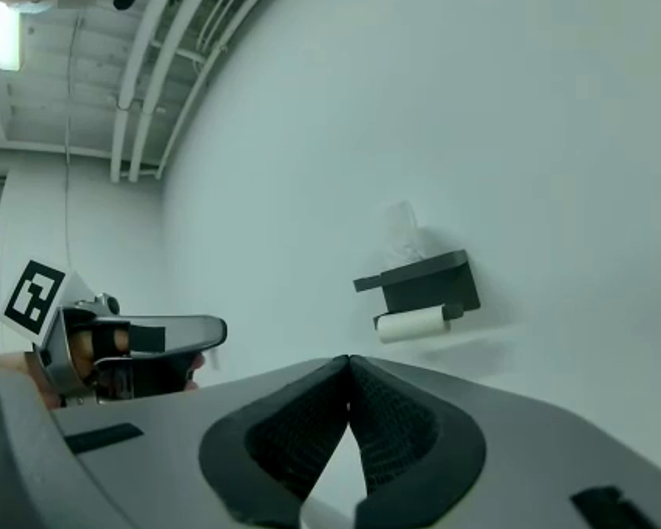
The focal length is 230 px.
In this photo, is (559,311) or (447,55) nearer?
(559,311)

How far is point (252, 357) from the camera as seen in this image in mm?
832

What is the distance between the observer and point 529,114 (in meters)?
0.25

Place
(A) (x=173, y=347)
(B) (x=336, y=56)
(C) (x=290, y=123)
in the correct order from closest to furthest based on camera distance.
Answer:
(A) (x=173, y=347), (B) (x=336, y=56), (C) (x=290, y=123)

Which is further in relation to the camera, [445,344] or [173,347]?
[445,344]

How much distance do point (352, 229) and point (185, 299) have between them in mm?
1371

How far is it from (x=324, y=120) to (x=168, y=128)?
77.36 inches

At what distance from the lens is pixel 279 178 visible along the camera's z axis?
2.200ft

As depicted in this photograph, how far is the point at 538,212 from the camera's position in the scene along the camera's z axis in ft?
0.86

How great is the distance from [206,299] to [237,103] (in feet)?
3.10

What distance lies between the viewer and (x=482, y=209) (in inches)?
12.64

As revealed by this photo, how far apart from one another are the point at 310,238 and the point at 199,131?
4.079 feet

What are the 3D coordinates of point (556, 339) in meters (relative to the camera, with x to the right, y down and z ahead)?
(0.329, 0.121, 0.254)

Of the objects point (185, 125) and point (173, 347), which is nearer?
point (173, 347)

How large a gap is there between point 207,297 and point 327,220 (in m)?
0.87

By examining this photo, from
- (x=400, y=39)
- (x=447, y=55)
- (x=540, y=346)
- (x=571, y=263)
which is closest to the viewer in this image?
(x=571, y=263)

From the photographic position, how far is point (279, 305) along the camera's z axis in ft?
2.28

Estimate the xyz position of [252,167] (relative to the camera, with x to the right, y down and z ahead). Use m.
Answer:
(-0.281, -0.341, 0.779)

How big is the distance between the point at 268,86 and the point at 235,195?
1.416 ft

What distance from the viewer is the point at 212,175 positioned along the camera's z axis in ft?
3.42

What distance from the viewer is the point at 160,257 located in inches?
73.66

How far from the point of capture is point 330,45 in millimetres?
513

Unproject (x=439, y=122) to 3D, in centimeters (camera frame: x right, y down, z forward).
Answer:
(19.4, -25.6, 35.1)
